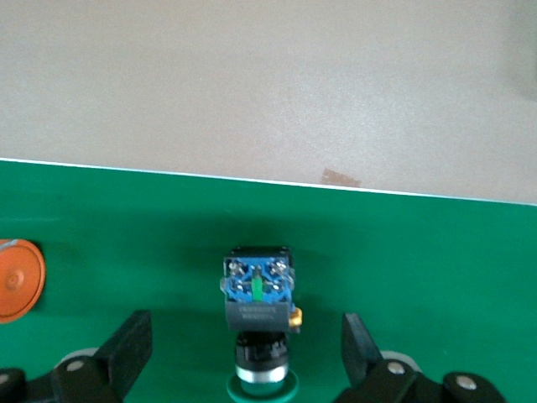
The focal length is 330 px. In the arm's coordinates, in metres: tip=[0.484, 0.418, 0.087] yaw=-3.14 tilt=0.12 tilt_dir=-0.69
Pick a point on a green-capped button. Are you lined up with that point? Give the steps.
Green-capped button: at (258, 315)
Where the gripper would land: (249, 321)
Error right in the image ≈ 0.006 m
Error up in the image ≈ 0.006 m
Image right, in the arm's axes = (cos(yaw), sin(yaw)) = (cos(-3.14), sin(-3.14)) = (-1.000, -0.002)
Image up, in the arm's axes = (-sin(yaw), cos(yaw)) = (0.002, -1.000)
Move = error right × image right + error up × image up = 0.006 × (-1.000, -0.002) + 0.006 × (0.002, -1.000) = (-0.006, -0.006) m
New position = tip + move = (0.484, 0.418) + (-0.006, -0.006) = (0.478, 0.412) m
Length of the move = √((-0.006)² + (-0.006)²) = 0.008 m
Lined up (within 0.02 m)? 0.008 < 0.02, so yes
